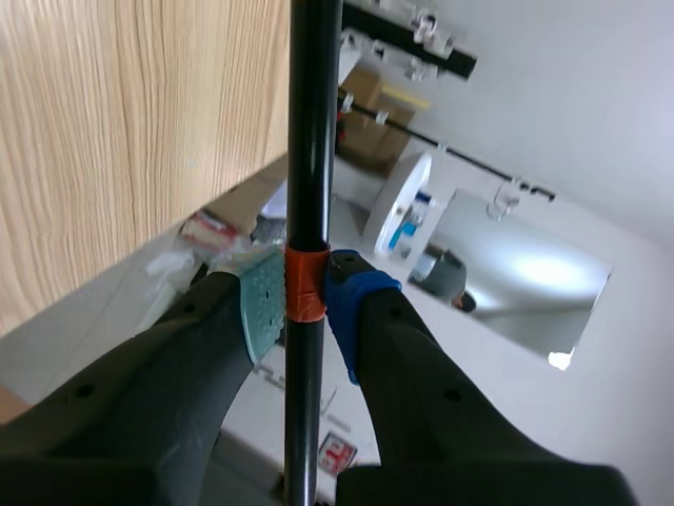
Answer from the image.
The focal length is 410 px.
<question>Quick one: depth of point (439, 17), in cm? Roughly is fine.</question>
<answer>155</answer>
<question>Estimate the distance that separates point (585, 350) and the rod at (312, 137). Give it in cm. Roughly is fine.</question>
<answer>242</answer>
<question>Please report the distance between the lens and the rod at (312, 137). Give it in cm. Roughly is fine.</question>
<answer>10</answer>
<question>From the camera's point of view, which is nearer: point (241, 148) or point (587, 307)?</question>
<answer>point (241, 148)</answer>
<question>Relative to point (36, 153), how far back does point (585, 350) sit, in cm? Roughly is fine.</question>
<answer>191</answer>
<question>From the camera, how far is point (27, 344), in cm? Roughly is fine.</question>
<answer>125</answer>
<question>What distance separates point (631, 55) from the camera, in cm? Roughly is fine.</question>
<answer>128</answer>
